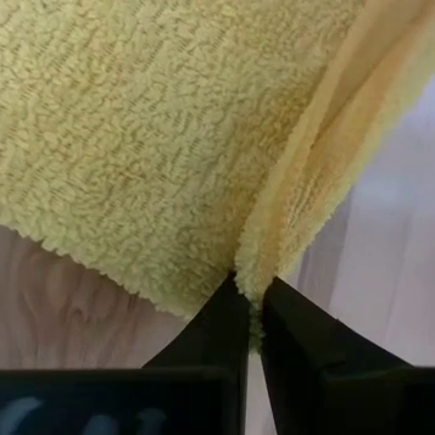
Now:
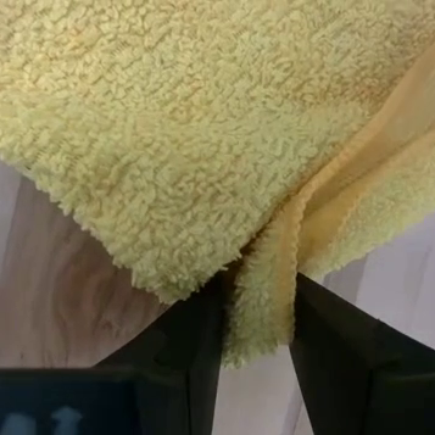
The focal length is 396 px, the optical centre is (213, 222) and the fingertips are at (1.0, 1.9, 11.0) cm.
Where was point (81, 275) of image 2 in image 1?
[44, 263]
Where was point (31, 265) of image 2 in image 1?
out of view
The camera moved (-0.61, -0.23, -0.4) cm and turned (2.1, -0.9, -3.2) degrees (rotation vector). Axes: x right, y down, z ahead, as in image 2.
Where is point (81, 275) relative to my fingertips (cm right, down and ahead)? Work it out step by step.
Same point in image 1: (44, 263)
Lens distortion: small
Corrected for the turn = (44, 263) rotated by (-2.1, 0.9, 3.2) degrees = (48, 268)
Parallax in x = 48 - 81 = -33 px
Pixels from centre = 48 - 213 = -165 px
Depth = (focal length · move right - pixels from centre · move ahead) / parallax = (396 · (-0.61) - (-165) · (-0.4)) / (-33) = (-241.56 - 66) / (-33) = -307.56 / (-33) = 9.3 cm
Right of the camera = (x - centre x) · depth / focal length = (81 - 213) · 9.3 / 396 = -3.1 cm
Down from the camera = (y - centre y) · depth / focal length = (275 - 222) · 9.3 / 396 = 1.2 cm
Offset = (right, down, depth) - fingertips = (-3.1, 1.2, 9.3) - (1.0, 1.9, 11.0) = (-4.1, -0.7, -1.7) cm
If I closed now, would that point be between the fingertips? maybe
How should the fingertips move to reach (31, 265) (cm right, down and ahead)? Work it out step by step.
Same point in image 1: out of view, so can't triangulate
Estimated depth ≈ 9.1 cm
Right of the camera = (x - centre x) · depth / focal length = (31 - 213) · 9.1 / 396 = -4.2 cm
Down from the camera = (y - centre y) · depth / focal length = (265 - 222) · 9.1 / 396 = 1.0 cm
Offset = (right, down, depth) - fingertips = (-4.2, 1.0, 9.1) - (1.0, 1.9, 11.0) = (-5.2, -0.9, -1.9) cm
If I closed now, would that point be between the fingertips? no
